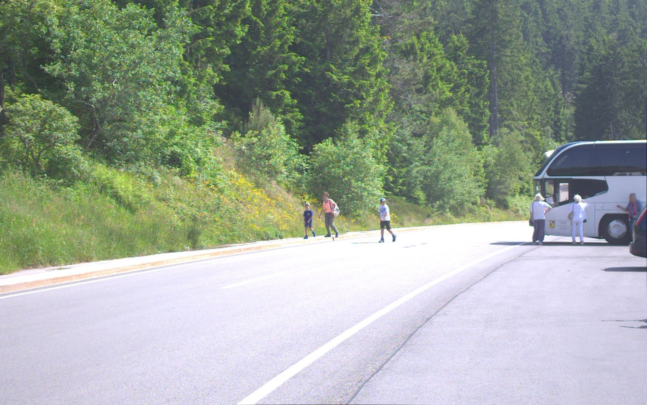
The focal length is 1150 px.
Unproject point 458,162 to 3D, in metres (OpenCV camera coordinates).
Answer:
(9.26, -2.37, 77.86)

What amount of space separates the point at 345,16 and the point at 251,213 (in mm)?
25793

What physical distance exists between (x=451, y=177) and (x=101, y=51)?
4301 cm

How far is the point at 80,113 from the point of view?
107 feet

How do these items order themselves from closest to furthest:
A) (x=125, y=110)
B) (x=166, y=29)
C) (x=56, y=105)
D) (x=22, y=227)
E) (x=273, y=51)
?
1. (x=22, y=227)
2. (x=56, y=105)
3. (x=125, y=110)
4. (x=166, y=29)
5. (x=273, y=51)

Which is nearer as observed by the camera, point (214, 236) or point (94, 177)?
point (94, 177)

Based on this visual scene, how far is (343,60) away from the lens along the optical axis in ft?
220

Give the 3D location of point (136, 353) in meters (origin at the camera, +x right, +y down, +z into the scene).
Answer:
(-1.80, 1.49, 11.23)

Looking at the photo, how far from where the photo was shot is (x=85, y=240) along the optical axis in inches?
1129

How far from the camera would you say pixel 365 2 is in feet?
217

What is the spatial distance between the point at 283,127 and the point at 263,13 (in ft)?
44.7

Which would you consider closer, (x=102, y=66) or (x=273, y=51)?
(x=102, y=66)

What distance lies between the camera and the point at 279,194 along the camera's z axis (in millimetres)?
50540

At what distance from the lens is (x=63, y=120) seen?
32.2 m

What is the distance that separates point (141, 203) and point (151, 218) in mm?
1194

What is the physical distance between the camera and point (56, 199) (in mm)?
30589

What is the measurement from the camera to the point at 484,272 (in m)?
22.6

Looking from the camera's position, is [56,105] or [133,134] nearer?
[56,105]

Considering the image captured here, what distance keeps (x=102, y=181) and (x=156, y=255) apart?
4.42 m

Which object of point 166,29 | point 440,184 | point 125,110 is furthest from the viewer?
point 440,184

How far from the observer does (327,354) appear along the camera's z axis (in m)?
11.0

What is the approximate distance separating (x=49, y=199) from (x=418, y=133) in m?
48.1

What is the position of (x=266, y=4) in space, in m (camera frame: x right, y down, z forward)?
(-3.02, -10.55, 63.32)
